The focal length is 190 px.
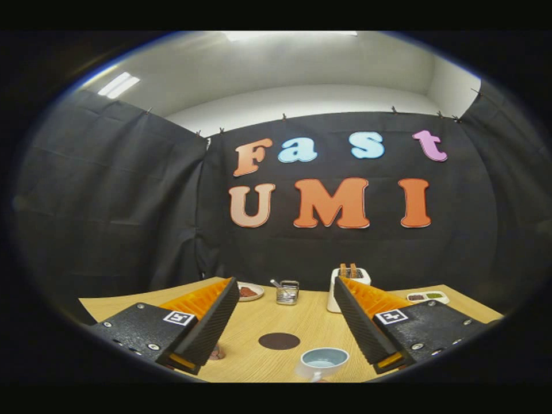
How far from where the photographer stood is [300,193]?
93.9cm

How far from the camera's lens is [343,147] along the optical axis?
85.5 centimetres

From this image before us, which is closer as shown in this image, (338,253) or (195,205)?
(338,253)

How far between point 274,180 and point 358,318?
0.969m

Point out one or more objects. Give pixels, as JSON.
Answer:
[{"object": "wooden table", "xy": [253, 338]}]

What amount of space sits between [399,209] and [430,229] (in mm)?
188

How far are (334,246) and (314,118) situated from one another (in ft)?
2.617

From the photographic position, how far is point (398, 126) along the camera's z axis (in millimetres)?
726

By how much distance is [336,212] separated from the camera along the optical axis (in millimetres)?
848

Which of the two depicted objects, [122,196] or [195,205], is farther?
[195,205]

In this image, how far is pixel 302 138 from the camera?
968 mm

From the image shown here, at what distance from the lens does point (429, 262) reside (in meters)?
0.609

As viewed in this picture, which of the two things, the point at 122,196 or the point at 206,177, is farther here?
the point at 206,177

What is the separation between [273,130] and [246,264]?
0.930 m

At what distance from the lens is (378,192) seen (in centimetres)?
76.3

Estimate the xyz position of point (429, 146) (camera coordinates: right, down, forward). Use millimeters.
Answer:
(748, -356, 649)

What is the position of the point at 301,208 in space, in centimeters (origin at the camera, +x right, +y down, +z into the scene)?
(12.6, 0.8, 92.5)

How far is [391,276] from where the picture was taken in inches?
26.93
